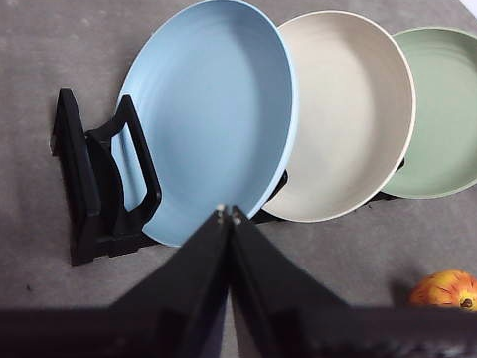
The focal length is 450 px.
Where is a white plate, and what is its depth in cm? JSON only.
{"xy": [356, 87], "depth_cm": 41.3}
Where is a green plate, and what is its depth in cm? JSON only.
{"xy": [466, 87], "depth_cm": 50.0}
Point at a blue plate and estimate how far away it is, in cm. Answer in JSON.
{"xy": [211, 84], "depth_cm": 38.8}
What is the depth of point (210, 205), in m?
0.35
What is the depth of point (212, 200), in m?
0.35
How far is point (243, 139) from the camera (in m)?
0.35
